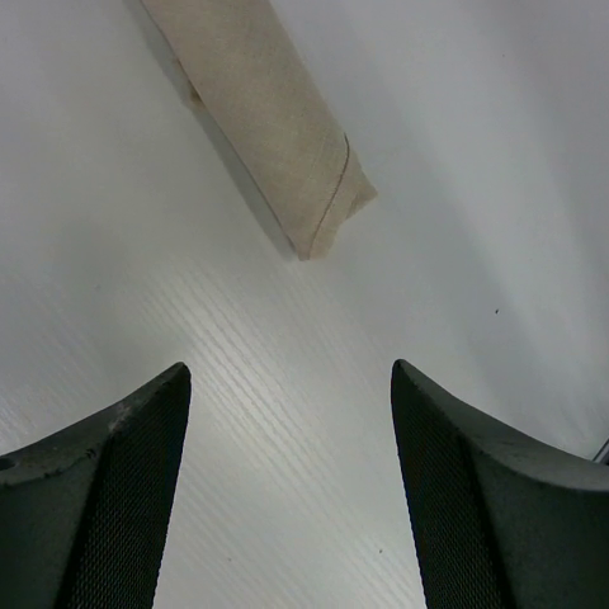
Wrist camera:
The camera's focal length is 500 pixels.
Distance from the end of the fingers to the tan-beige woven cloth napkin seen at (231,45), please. 0.164 metres.
